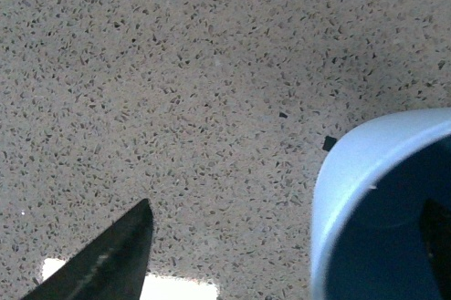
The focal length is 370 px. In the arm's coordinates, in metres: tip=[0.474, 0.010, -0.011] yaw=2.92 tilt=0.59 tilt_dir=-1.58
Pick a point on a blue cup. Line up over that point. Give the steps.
Blue cup: at (340, 213)
Going straight down, the gripper lands at: (285, 188)
Error right in the image ≈ 0.012 m
Error up in the image ≈ 0.006 m (measured parallel to the ground, though from here the point appears below the landing spot)
Image right, in the arm's axes = (cos(yaw), sin(yaw)) = (cos(2.92), sin(2.92)) = (-0.976, 0.220)
Image up, in the arm's axes = (-sin(yaw), cos(yaw)) = (-0.220, -0.976)
Move = error right × image right + error up × image up = 0.012 × (-0.976, 0.220) + 0.006 × (-0.220, -0.976) = (-0.013, -0.003) m
Goal = tip + move = (0.474, 0.010) + (-0.013, -0.003) = (0.461, 0.007) m
Length of the move = √((-0.013)² + (-0.003)²) = 0.013 m
Lined up to begin with (within 0.02 m)? 0.013 < 0.02, so yes
